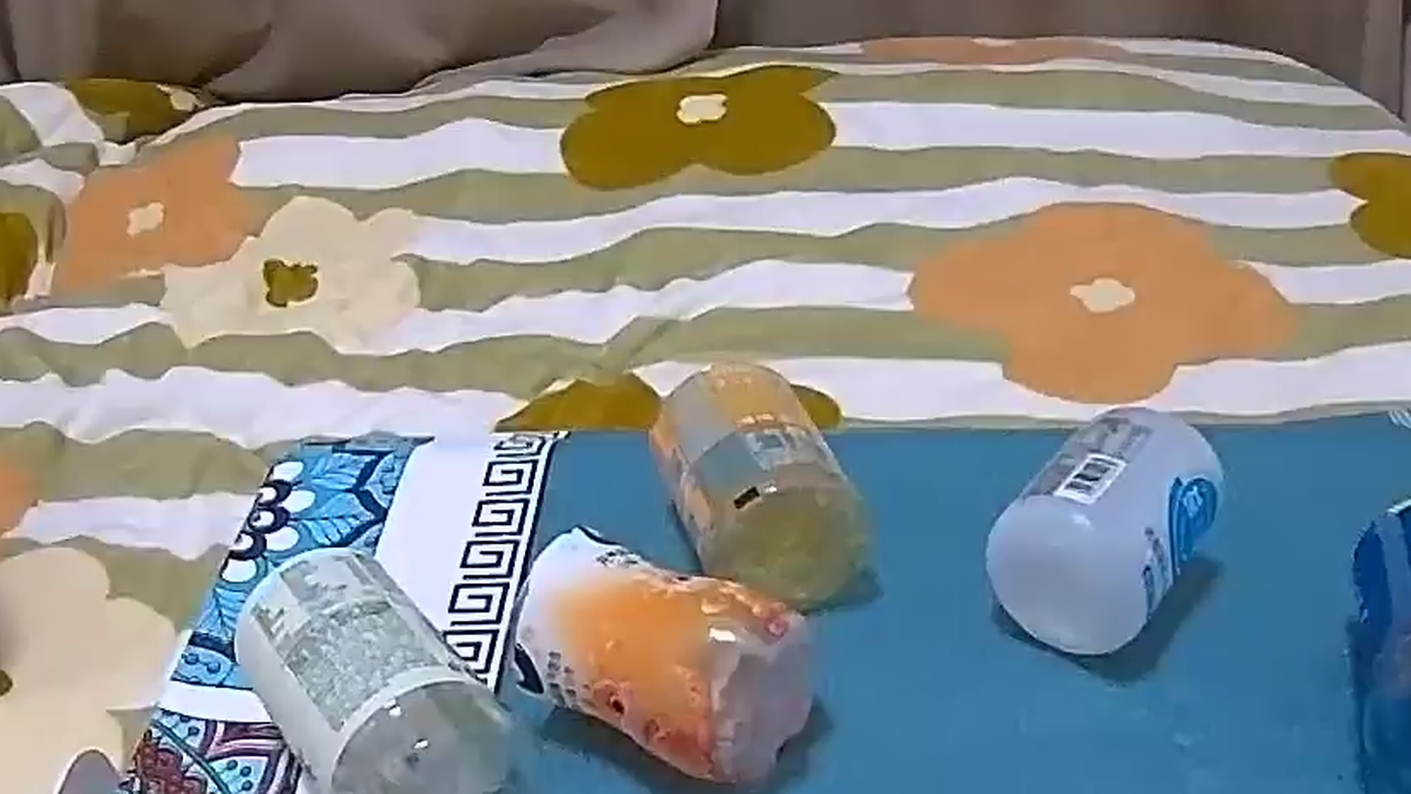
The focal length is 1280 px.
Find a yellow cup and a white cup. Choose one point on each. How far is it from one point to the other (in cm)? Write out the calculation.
Yellow cup: pixel (765, 481), depth ≈ 42.6 cm
White cup: pixel (1107, 527), depth ≈ 39.7 cm
Offset in the image plane ≈ 11.0 cm
Depth offset = 42.6 - 39.7 = 2.9 cm
Straight-line distance = √(offset in the image plane² + depth offset²) = √(11.0² + 2.9²) = 11.4 cm
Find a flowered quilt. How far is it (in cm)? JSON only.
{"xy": [594, 225], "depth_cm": 109.1}
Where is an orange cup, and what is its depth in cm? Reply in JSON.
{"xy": [671, 661], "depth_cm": 37.4}
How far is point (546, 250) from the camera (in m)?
1.07
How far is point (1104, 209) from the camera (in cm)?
104.3
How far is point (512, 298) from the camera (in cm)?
102.7
